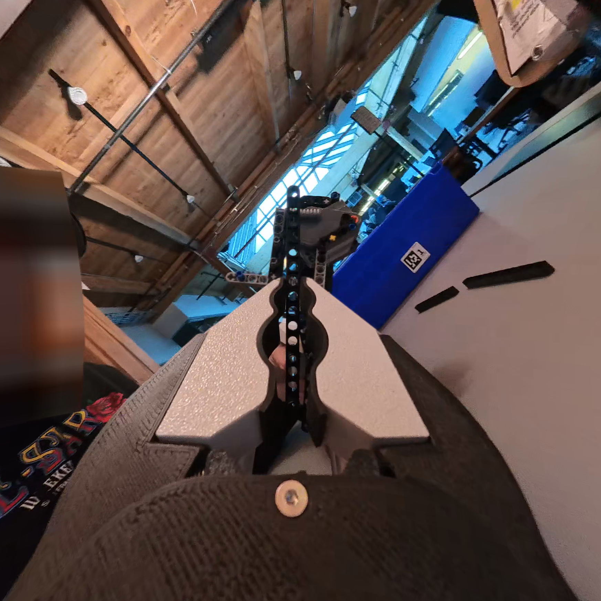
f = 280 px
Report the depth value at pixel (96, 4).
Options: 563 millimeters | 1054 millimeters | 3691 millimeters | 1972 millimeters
1972 millimeters
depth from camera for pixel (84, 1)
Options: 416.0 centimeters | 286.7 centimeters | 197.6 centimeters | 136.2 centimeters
197.6 centimeters
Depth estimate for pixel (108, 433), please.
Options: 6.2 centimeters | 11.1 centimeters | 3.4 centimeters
6.2 centimeters
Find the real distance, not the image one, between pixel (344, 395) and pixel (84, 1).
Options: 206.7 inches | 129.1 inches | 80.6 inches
129.1 inches
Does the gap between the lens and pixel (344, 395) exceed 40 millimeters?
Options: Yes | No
Yes
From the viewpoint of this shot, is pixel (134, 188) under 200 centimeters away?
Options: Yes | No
No
